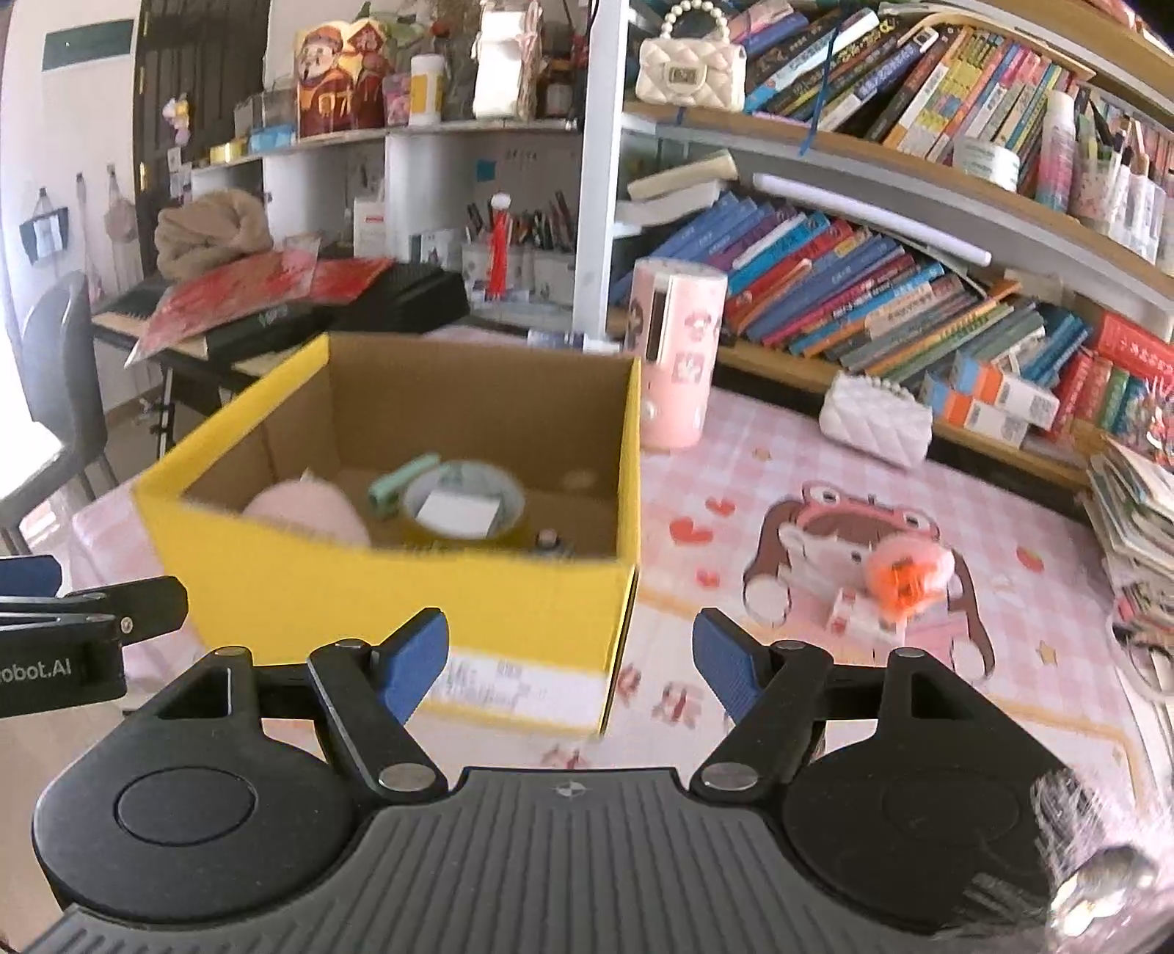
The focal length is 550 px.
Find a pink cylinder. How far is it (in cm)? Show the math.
Location: (676, 353)
Opposite edges: (631, 350), (715, 363)
Span in pixels = √((715 − 631)² + (363 − 350)²) = 85 px
Actual span ≈ 7.4 cm
Distance from the camera = focal length × actual span ÷ span in pixels = 550 × 7.4 ÷ 85 = 47.9 cm
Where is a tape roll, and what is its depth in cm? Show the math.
Location: (463, 507)
Opposite edges: (400, 503), (524, 505)
Span in pixels = √((524 − 400)² + (505 − 503)²) = 124 px
Actual span ≈ 7.9 cm
Distance from the camera = focal length × actual span ÷ span in pixels = 550 × 7.9 ÷ 124 = 35.0 cm
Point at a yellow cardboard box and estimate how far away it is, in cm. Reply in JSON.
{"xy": [382, 595], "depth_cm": 20.8}
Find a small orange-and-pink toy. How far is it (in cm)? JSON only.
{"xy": [903, 580], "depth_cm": 29.3}
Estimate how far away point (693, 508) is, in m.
0.420
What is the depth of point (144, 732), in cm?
5.2
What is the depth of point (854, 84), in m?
0.438
